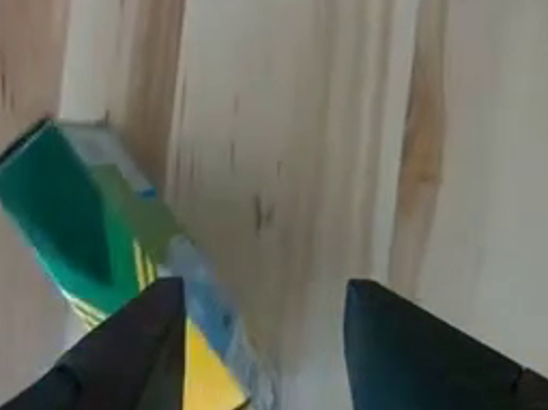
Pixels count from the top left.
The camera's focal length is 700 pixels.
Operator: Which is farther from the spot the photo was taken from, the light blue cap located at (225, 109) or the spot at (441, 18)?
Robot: no light blue cap in this image
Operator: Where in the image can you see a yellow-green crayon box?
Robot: (112, 265)
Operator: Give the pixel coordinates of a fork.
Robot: no fork in this image
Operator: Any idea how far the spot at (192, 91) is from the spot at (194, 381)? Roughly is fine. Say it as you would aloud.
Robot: twelve centimetres
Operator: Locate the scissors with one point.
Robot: no scissors in view
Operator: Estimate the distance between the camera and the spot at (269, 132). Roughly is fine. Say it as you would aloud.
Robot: twenty-seven centimetres
